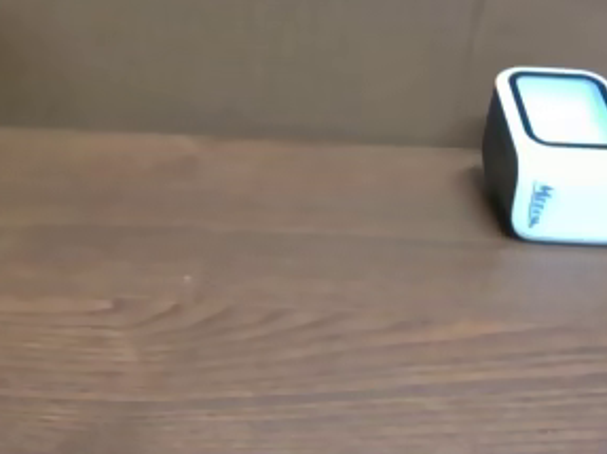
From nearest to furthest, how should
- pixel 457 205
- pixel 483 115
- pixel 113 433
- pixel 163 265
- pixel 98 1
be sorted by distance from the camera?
pixel 113 433 < pixel 163 265 < pixel 457 205 < pixel 98 1 < pixel 483 115

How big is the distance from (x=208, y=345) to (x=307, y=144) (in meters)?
0.284

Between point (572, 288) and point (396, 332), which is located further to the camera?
point (572, 288)

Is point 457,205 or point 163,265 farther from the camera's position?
point 457,205

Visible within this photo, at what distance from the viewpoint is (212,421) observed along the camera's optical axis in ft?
1.051

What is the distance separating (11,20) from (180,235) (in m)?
0.275

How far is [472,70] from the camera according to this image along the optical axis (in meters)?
0.604

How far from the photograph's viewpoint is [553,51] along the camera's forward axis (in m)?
0.597

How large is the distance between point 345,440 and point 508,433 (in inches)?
3.07

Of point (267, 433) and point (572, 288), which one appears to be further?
point (572, 288)

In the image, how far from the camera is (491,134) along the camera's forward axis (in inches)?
21.39

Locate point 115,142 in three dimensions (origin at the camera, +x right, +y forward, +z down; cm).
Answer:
(-16.5, 58.6, -7.4)

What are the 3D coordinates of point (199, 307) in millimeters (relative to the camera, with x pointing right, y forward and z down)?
(-61, 396, 47)

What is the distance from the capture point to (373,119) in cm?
62.4

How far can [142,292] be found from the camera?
0.403 meters

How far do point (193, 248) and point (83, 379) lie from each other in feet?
0.444

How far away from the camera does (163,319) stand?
15.07 inches

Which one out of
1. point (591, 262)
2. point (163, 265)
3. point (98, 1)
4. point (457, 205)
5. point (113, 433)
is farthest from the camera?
point (98, 1)

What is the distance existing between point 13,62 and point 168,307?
0.332 meters

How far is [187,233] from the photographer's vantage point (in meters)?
0.465

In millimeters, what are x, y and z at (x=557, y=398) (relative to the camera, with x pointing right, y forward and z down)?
(126, 358, 86)

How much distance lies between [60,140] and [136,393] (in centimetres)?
32.4

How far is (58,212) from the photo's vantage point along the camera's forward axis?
1.563 feet
